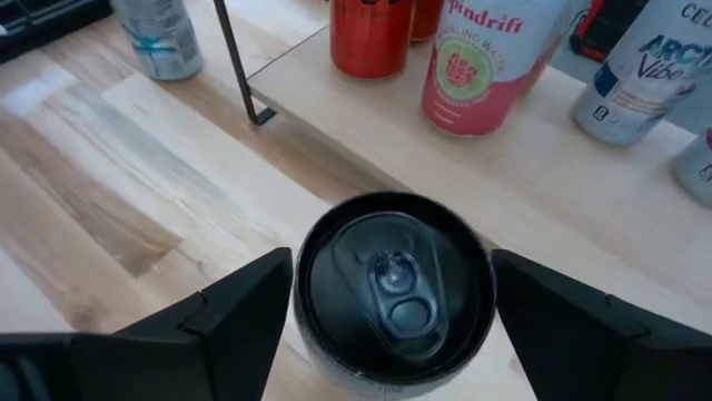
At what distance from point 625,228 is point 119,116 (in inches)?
16.29

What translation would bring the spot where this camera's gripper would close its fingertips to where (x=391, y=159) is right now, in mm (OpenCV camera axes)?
(11, -49, 145)

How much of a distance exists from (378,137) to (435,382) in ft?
0.66

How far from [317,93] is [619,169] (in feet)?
0.77

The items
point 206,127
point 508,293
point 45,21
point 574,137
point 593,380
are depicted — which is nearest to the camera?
point 593,380

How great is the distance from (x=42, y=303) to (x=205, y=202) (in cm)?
11.9

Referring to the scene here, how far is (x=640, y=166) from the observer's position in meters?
0.27

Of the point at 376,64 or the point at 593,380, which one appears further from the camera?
the point at 376,64

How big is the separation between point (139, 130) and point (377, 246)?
0.30m

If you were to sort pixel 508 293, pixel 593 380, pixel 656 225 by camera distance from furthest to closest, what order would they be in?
pixel 656 225 > pixel 508 293 > pixel 593 380

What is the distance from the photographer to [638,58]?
225mm

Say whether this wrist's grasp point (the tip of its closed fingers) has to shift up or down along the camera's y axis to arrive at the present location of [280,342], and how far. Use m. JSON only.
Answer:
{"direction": "down", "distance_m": 0.071}

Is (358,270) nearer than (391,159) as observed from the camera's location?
Yes

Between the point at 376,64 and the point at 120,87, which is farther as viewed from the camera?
the point at 120,87

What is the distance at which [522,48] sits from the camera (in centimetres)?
20.0

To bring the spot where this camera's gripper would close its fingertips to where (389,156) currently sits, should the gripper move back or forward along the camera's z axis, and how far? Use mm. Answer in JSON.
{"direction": "forward", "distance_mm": 147}

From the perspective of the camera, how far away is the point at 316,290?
0.10 m

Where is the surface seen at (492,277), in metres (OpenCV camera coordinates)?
(0.036, 0.020, 0.098)

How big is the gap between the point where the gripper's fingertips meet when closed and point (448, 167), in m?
0.16

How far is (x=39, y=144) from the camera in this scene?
0.986 ft

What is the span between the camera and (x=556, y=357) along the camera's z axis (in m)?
0.08

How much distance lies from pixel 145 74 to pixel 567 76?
399 millimetres

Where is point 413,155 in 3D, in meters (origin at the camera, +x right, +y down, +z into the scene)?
(0.038, -0.034, 0.257)

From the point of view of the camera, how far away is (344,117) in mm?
273

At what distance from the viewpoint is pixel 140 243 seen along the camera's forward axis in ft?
0.85

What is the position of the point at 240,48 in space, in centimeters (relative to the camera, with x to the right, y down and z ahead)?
(-12.8, -16.6, 38.4)

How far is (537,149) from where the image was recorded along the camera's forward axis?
266 mm
